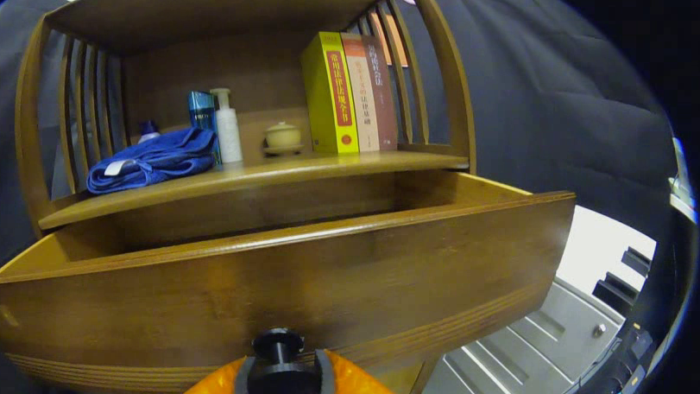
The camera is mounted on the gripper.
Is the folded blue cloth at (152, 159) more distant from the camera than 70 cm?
No.
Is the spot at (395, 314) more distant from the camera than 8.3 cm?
Yes.
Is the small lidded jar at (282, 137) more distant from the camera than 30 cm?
Yes.
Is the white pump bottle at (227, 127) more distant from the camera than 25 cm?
Yes.
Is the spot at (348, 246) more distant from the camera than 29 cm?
No.
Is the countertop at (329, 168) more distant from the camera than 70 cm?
No.
